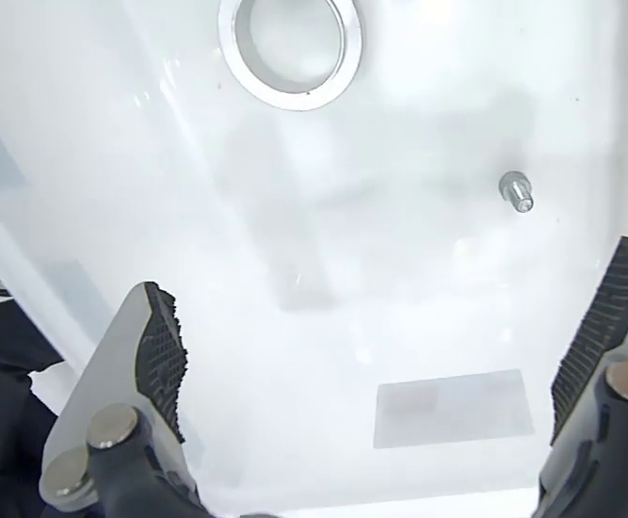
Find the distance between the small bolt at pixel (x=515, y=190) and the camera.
Looks like 0.171 meters.
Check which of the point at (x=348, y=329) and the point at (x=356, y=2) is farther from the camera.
The point at (x=348, y=329) is farther.
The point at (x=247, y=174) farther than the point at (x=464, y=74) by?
By about 0.043 meters.
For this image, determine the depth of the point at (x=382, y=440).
It's about 0.174 meters away.
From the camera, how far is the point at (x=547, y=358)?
The depth is 0.235 meters.
